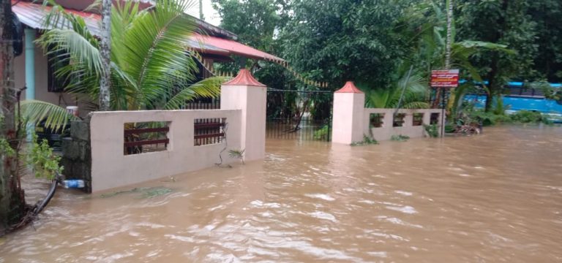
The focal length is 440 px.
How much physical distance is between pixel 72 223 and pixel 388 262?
11.1 ft

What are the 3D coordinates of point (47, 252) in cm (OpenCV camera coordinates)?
(-215, 111, 402)

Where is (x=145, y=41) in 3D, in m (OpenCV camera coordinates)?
(-2.16, -1.44, 6.96)

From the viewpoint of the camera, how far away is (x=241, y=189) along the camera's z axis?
6684 mm

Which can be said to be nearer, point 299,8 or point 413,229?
point 413,229

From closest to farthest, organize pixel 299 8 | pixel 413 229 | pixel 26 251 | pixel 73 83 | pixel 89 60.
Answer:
pixel 26 251, pixel 413 229, pixel 89 60, pixel 73 83, pixel 299 8

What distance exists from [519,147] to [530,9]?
1465cm

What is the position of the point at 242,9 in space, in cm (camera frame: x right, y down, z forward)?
(-175, -556, 1995)

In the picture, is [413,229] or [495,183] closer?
[413,229]

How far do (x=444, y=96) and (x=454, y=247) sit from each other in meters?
12.6

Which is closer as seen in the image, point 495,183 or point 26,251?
point 26,251

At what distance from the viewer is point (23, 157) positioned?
480 centimetres

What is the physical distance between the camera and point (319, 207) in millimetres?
5816

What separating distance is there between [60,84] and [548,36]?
84.8ft

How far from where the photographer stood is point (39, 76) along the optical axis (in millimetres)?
9773

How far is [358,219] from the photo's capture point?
5367 mm

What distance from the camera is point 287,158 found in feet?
32.0

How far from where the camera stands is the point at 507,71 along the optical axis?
2161 cm

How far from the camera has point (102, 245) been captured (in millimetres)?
4223

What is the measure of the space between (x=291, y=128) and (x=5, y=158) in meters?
11.6

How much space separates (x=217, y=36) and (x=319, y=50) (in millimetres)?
3510

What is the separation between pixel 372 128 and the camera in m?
13.6

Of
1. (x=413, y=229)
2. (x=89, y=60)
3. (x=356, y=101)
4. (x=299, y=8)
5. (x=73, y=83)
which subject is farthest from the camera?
(x=299, y=8)
